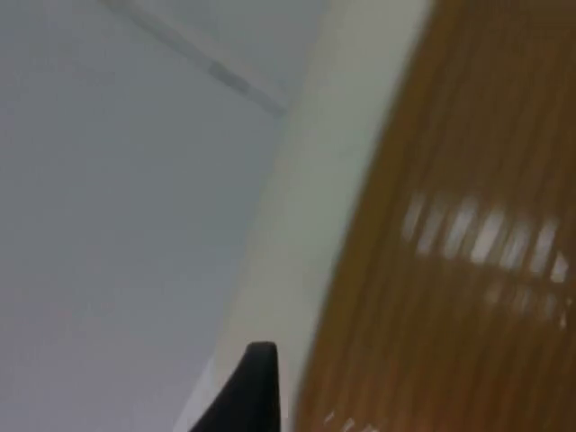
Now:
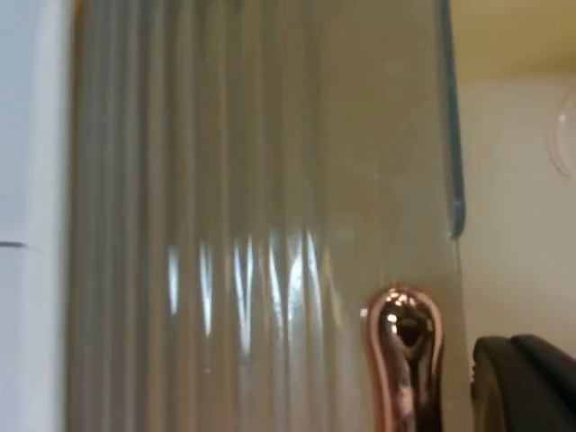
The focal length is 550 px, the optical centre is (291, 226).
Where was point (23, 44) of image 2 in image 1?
out of view
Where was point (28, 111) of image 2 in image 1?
out of view
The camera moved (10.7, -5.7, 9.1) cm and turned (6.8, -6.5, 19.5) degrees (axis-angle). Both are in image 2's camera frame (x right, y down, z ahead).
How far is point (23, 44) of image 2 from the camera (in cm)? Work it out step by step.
Same point in image 1: out of view, so can't triangulate
Depth ≈ 36.9 cm
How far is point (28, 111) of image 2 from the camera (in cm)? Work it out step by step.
Same point in image 1: out of view, so can't triangulate
Depth ≈ 37.3 cm
